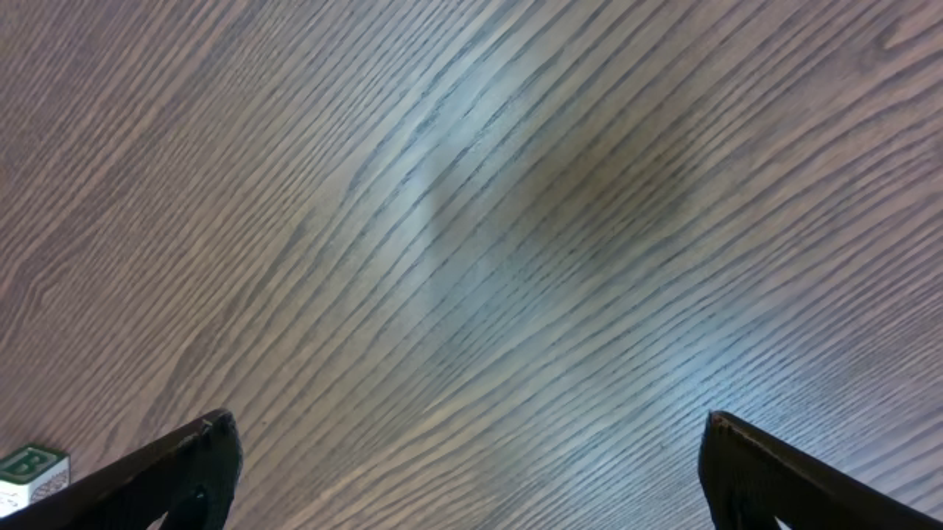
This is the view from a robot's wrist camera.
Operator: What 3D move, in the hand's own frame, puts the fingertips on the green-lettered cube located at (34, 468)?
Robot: left: 27.3 cm / down: 17.0 cm / forward: 14.4 cm
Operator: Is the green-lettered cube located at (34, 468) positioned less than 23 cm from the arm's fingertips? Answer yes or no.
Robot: no
